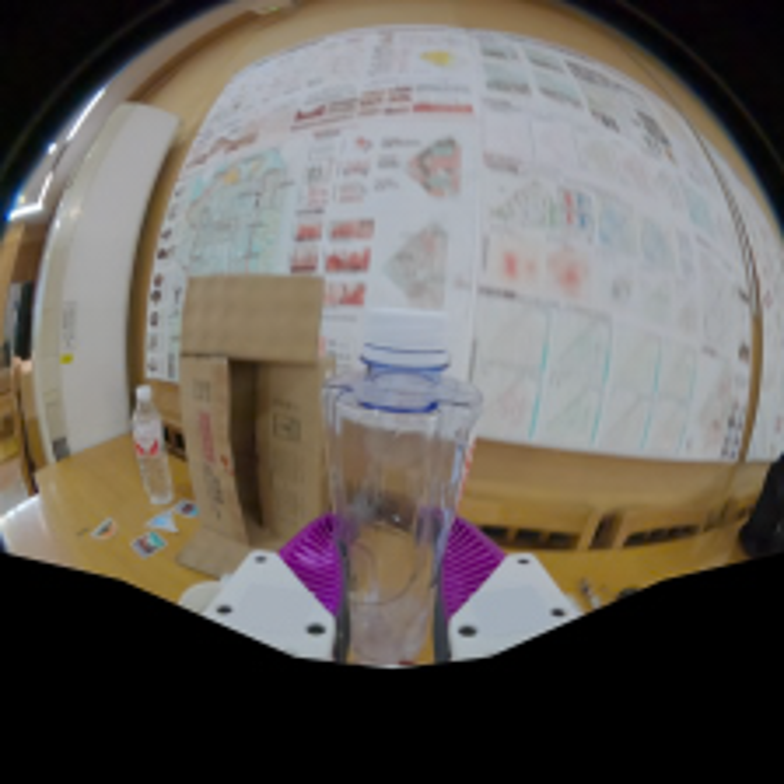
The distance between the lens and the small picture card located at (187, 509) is 0.452 m.
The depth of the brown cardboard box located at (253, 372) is 0.407 m.
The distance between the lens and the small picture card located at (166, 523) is 0.391 m.
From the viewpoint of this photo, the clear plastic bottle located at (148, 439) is 0.405 m away.
